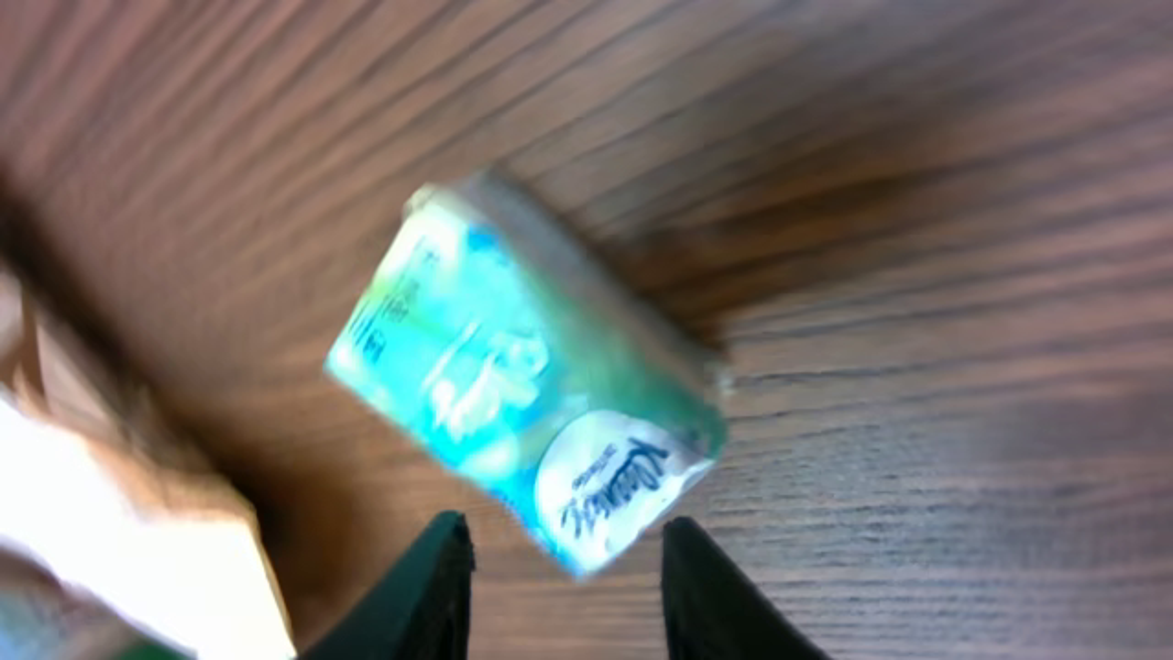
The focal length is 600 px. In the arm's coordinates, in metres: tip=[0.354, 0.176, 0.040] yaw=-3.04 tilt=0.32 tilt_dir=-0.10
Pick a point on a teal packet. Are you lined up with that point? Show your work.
Teal packet: at (503, 351)
Going straight down, the gripper lands at: (600, 503)
Error right in the image ~ -0.018 m
Error up in the image ~ 0.026 m
Image right, in the arm's axes = (cos(yaw), sin(yaw)) = (cos(-3.04), sin(-3.04)) = (-0.995, -0.101)
Image up, in the arm's axes = (-sin(yaw), cos(yaw)) = (0.101, -0.995)
Move = error right * image right + error up * image up = -0.018 * (-0.995, -0.101) + 0.026 * (0.101, -0.995) = (0.021, -0.024) m
New position = tip + move = (0.354, 0.176) + (0.021, -0.024) = (0.375, 0.152) m
Length of the move = sqrt(0.021**2 + (-0.024)**2) = 0.032 m
Lined up (within 0.02 m)? 0.032 >= 0.02, so no
